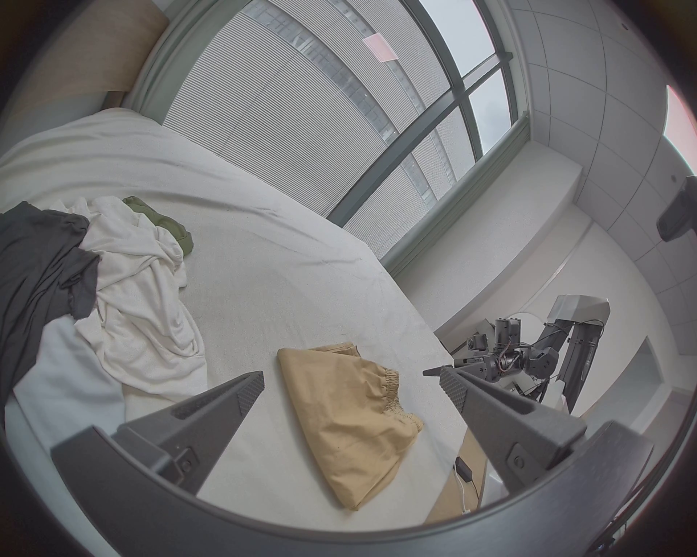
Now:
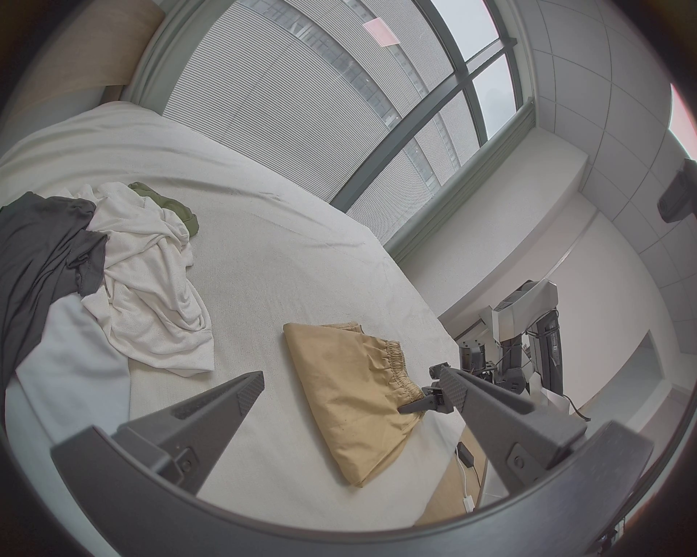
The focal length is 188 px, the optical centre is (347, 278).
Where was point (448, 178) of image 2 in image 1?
[444, 193]
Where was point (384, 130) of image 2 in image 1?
[382, 144]
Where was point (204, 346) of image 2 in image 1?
[197, 372]
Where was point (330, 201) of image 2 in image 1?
[327, 216]
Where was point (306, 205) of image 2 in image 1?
[303, 220]
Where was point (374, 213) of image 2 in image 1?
[371, 227]
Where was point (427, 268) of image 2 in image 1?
[423, 282]
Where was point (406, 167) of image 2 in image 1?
[402, 182]
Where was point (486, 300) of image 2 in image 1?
[483, 313]
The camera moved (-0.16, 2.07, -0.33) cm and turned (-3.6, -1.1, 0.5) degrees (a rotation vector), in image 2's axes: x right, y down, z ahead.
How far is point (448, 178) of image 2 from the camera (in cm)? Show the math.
Match in image 1: (444, 193)
Lens distortion: too large to triangulate
Depth by eye ≈ 165.3 cm
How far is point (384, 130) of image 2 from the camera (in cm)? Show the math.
Match in image 1: (382, 144)
Lens distortion: too large to triangulate
Depth by eye ≈ 118.1 cm
